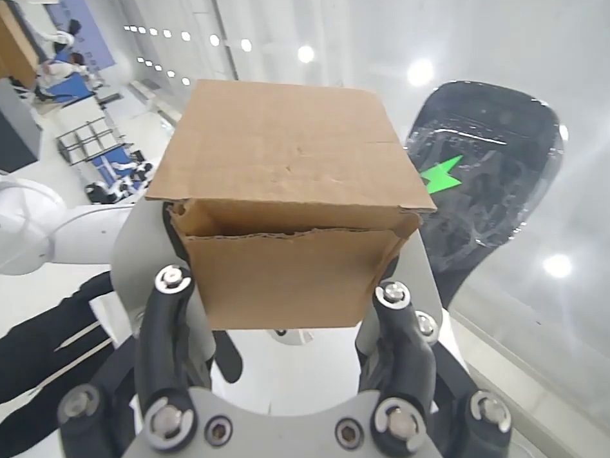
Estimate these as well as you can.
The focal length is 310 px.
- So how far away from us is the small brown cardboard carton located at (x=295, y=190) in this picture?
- 90 mm
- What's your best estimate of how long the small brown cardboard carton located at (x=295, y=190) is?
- 107 mm
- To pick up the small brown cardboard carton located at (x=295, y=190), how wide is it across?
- 73 mm
